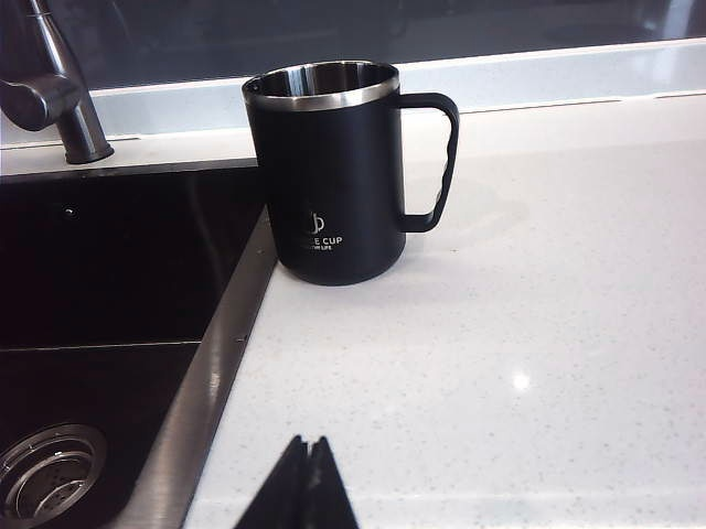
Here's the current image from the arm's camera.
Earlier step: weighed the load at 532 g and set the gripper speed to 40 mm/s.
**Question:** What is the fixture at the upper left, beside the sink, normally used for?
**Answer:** It is normally used to supply and control running water at the sink.

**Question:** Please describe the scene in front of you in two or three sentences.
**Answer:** A black mug with a shiny metal rim stands on a white speckled countertop, right beside a dark sink. Part of a faucet is visible at the upper left, and a drain can be seen in the sink at the lower left. The dark tips of a gripper show at the bottom edge.

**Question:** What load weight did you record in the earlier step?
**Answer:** 532 g

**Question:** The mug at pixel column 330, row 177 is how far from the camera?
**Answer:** ~25.7 cm.

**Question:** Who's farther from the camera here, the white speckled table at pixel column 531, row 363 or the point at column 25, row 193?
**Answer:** The point at column 25, row 193.

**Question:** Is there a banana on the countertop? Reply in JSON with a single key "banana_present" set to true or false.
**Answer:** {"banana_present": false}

